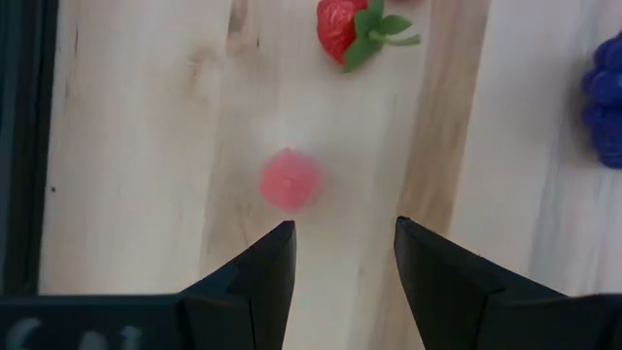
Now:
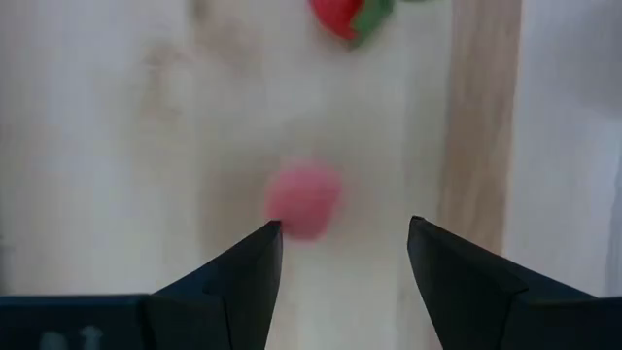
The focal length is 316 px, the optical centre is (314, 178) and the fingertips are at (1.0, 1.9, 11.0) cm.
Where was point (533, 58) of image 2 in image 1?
[485, 97]
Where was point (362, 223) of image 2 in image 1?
[336, 206]
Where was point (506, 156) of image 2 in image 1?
[457, 169]
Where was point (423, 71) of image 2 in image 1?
[398, 97]
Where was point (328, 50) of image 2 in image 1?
[328, 72]
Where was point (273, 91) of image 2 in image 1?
[283, 97]
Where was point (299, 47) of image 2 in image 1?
[307, 66]
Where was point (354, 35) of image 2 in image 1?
[347, 63]
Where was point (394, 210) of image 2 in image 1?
[361, 199]
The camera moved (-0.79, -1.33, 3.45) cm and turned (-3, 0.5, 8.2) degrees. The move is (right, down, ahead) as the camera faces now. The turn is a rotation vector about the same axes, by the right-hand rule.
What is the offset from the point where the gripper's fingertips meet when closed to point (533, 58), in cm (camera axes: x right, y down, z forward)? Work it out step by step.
In image 1: (485, 97)
Lens distortion: small
Corrected for the turn = (485, 97) rotated by (3, -0.5, -8.2) degrees = (470, 56)
Shift in x = 470 - 533 = -63 px
Pixels from centre = 470 - 314 = 156 px
Depth = (focal length * move right - pixels from centre * move ahead) / shift = (316 * (-0.79) - 156 * 3.45) / (-63) = (-249.64 - 538.2) / (-63) = -787.84 / (-63) = 12.5 cm
Right of the camera = (x - centre x) * depth / focal length = (533 - 314) * 12.5 / 316 = 8.7 cm
Down from the camera = (y - centre y) * depth / focal length = (58 - 178) * 12.5 / 316 = -4.7 cm
From the fingertips = (right, down, depth) - fingertips = (8.7, -4.7, 12.5) - (1.0, 1.9, 11.0) = (7.7, -6.6, 1.5) cm
Would closing now pinch that exact spot? no
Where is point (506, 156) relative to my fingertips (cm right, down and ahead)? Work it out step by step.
In image 1: (457, 169)
Lens distortion: small
Corrected for the turn = (457, 169) rotated by (3, -0.5, -8.2) degrees = (450, 132)
Shift in x = 450 - 506 = -56 px
Pixels from centre = 450 - 314 = 136 px
Depth = (focal length * move right - pixels from centre * move ahead) / shift = (316 * (-0.79) - 136 * 3.45) / (-56) = (-249.64 - 469.2) / (-56) = -718.84 / (-56) = 12.8 cm
Right of the camera = (x - centre x) * depth / focal length = (506 - 314) * 12.8 / 316 = 7.8 cm
Down from the camera = (y - centre y) * depth / focal length = (156 - 178) * 12.8 / 316 = -0.9 cm
From the fingertips = (right, down, depth) - fingertips = (7.8, -0.9, 12.8) - (1.0, 1.9, 11.0) = (6.8, -2.8, 1.8) cm
Would closing now pinch that exact spot? no
